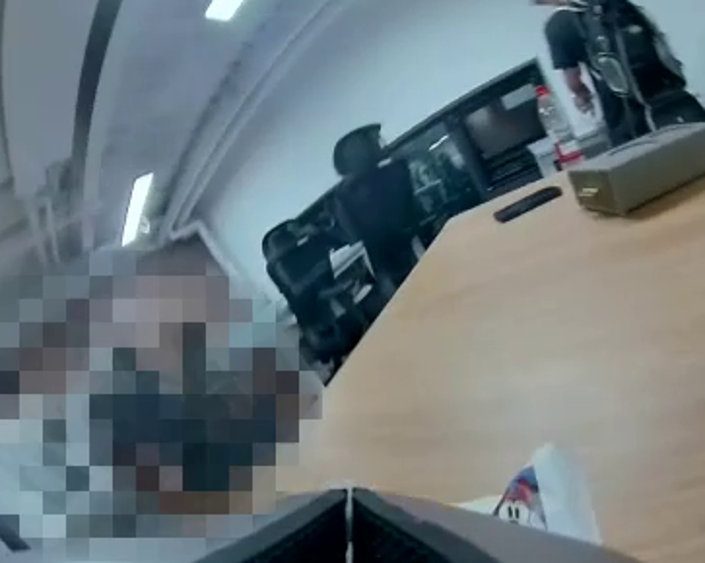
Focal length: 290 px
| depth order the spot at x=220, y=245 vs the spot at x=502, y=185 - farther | The spot at x=220, y=245 |
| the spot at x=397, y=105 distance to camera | 263 cm |
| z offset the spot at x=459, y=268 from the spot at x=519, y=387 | 31 cm |
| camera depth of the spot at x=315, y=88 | 284 cm |
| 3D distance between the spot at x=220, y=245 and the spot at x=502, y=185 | 395 cm |
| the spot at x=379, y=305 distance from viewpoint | 137 cm |
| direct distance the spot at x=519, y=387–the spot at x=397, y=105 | 299 cm |
